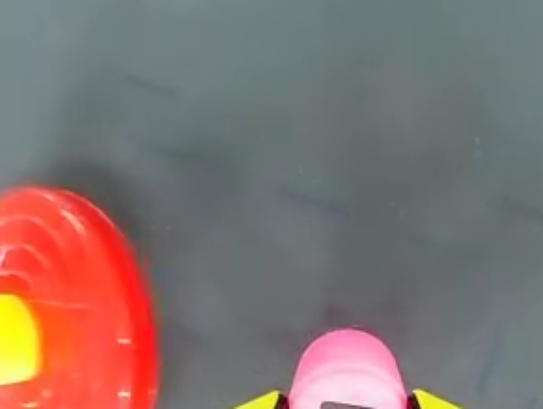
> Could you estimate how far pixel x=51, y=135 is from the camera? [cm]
23.3 centimeters
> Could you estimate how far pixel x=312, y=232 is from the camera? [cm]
18.2 centimeters
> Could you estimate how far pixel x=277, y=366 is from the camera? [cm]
17.2 centimeters
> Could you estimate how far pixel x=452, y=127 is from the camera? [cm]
17.9 centimeters
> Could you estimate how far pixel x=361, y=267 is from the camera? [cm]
17.4 centimeters
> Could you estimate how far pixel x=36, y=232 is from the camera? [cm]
19.5 centimeters
